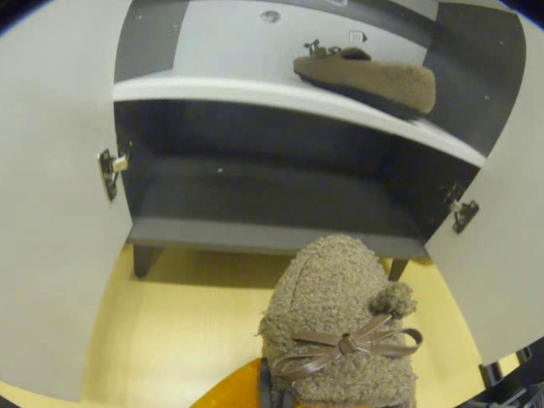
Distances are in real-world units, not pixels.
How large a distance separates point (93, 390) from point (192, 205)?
388 millimetres

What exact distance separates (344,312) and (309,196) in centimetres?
36.7

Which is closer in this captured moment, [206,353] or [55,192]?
[55,192]

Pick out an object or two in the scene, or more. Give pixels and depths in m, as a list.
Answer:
- open shoe cabinet (268, 204): 0.431 m
- fuzzy brown shoe (340, 322): 0.109 m
- wooden table (157, 346): 0.296 m

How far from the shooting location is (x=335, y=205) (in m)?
0.463

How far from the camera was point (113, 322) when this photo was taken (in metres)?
0.313

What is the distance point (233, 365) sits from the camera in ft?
0.959

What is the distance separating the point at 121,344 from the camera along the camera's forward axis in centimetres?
28.4

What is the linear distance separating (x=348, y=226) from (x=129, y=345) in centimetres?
42.9

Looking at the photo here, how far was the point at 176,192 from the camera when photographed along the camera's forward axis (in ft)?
1.373

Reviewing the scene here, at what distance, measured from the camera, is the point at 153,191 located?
1.359 feet

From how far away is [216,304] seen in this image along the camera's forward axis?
0.380 metres

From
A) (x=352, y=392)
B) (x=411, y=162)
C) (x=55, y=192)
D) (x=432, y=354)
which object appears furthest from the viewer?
(x=411, y=162)

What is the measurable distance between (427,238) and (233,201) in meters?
0.378

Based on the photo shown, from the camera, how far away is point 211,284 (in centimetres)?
41.4

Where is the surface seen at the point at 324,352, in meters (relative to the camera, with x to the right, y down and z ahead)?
(0.025, 0.076, 0.095)

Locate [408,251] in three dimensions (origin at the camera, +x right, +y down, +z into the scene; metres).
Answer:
(0.243, 0.088, 0.395)

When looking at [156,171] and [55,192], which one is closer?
[55,192]
